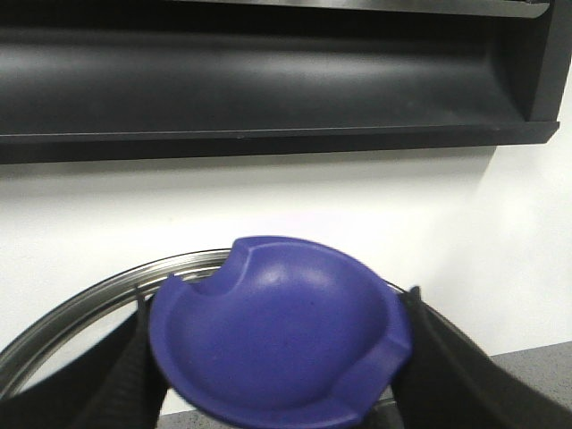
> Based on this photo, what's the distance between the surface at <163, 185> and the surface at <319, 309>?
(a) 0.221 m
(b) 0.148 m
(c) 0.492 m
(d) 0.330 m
(d)
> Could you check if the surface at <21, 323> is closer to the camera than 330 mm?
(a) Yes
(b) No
(b)
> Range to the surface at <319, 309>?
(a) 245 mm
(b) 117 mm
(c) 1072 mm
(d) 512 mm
(b)
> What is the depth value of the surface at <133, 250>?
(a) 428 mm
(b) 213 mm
(a)
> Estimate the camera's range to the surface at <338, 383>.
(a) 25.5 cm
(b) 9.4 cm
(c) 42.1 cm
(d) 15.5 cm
(b)
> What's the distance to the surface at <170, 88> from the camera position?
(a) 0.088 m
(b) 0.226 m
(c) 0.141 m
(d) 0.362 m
(d)
